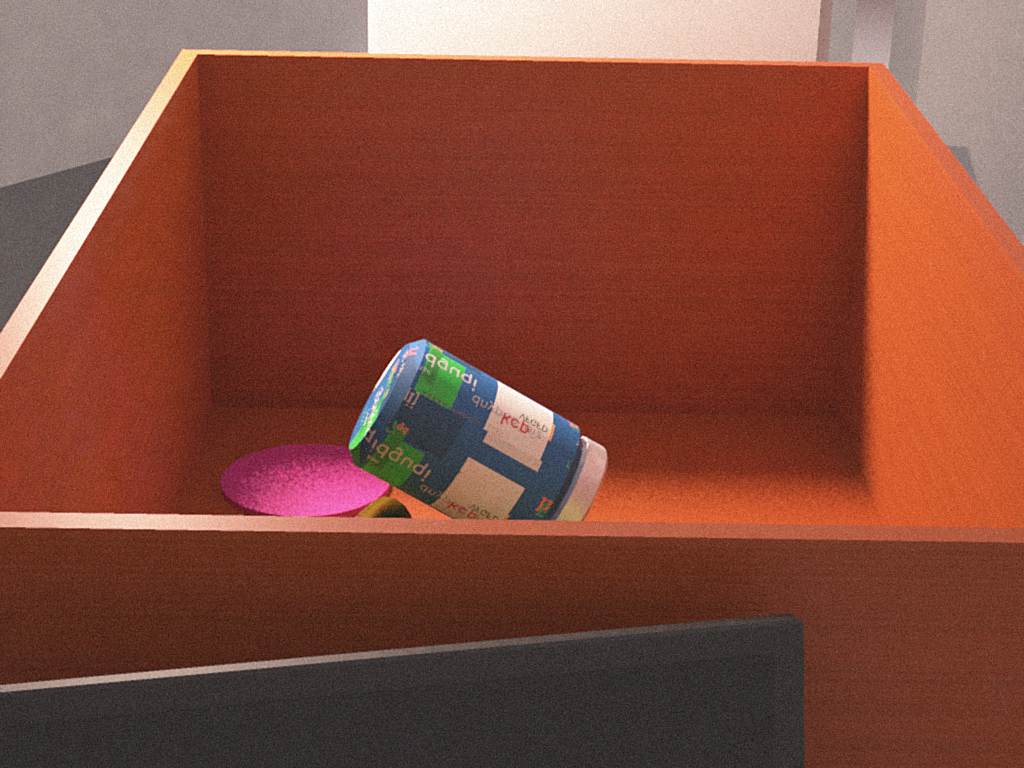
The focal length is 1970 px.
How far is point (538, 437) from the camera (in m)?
0.984
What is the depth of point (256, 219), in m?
1.154
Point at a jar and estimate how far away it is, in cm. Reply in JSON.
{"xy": [473, 443], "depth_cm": 97.2}
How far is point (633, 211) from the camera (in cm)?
115.3
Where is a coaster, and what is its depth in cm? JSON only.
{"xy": [300, 482], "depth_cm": 109.4}
